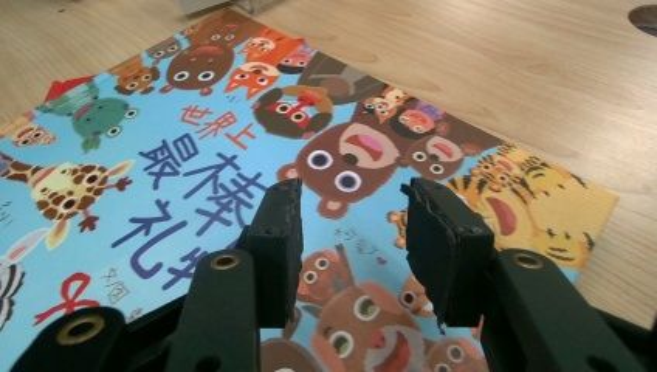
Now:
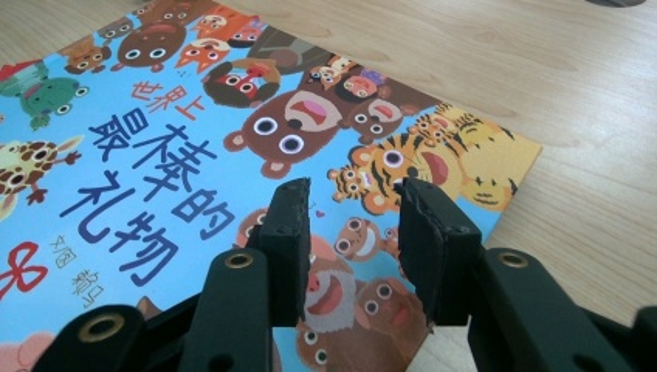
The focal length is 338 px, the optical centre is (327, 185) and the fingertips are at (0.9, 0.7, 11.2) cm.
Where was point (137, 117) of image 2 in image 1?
[187, 143]
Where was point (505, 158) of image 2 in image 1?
[578, 209]
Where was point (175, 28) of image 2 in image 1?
[223, 50]
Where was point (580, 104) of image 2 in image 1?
[648, 146]
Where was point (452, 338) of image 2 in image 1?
out of view
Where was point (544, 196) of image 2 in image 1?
[621, 251]
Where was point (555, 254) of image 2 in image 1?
[632, 315]
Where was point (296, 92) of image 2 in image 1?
[350, 124]
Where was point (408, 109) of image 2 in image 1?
[469, 148]
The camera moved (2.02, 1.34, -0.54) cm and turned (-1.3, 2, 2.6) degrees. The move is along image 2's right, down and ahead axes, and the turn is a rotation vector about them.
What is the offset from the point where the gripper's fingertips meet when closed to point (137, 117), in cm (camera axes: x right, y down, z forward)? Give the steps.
Match in image 1: (187, 143)
Lens distortion: small
Without the rotation = (187, 143) rotated by (1.3, -2, -2.6) degrees = (171, 141)
Parallax in x = 171 - 137 = 34 px
Pixels from centre = 171 - 327 = -156 px
Depth = (focal length · move right - pixels from centre · move ahead) / parallax = (338 · 2.02 - (-156) · (-0.54)) / 34 = (682.76 - 84.24) / 34 = 598.52 / 34 = 17.6 cm
Right of the camera = (x - centre x) · depth / focal length = (137 - 327) · 17.6 / 338 = -9.9 cm
Down from the camera = (y - centre y) · depth / focal length = (117 - 185) · 17.6 / 338 = -3.5 cm
From the fingertips = (right, down, depth) - fingertips = (-9.9, -3.5, 17.6) - (0.9, 0.7, 11.2) = (-10.8, -4.2, 6.4) cm
Between the fingers? no
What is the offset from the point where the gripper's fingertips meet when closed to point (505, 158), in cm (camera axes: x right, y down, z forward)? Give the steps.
Match in image 1: (578, 209)
Lens distortion: small
Without the rotation = (578, 209) rotated by (1.3, -2, -2.6) degrees = (561, 190)
Parallax in x = 561 - 505 = 56 px
Pixels from centre = 561 - 327 = 234 px
Depth = (focal length · move right - pixels from centre · move ahead) / parallax = (338 · 2.02 - 234 · (-0.54)) / 56 = (682.76 - (-126.36)) / 56 = 809.12 / 56 = 14.4 cm
Right of the camera = (x - centre x) · depth / focal length = (505 - 327) · 14.4 / 338 = 7.6 cm
Down from the camera = (y - centre y) · depth / focal length = (158 - 185) · 14.4 / 338 = -1.2 cm
From the fingertips = (right, down, depth) - fingertips = (7.6, -1.2, 14.4) - (0.9, 0.7, 11.2) = (6.7, -1.9, 3.2) cm
Between the fingers? no
